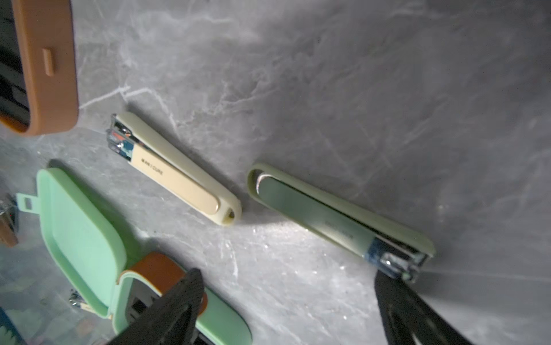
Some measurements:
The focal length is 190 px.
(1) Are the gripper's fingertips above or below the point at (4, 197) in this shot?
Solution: Below.
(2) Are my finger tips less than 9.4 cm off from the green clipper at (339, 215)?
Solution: Yep.
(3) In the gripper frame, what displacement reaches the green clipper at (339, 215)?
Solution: 2.8 cm to the right / 3.0 cm up / 0.9 cm forward.
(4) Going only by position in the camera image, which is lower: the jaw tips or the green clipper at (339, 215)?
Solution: The jaw tips.
